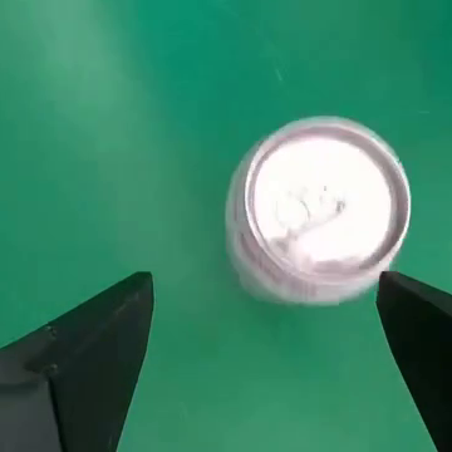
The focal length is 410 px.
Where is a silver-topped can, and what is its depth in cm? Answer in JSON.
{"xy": [318, 196], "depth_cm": 13.6}
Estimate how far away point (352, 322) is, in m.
0.249
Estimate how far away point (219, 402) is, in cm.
23.8
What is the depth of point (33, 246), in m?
0.251
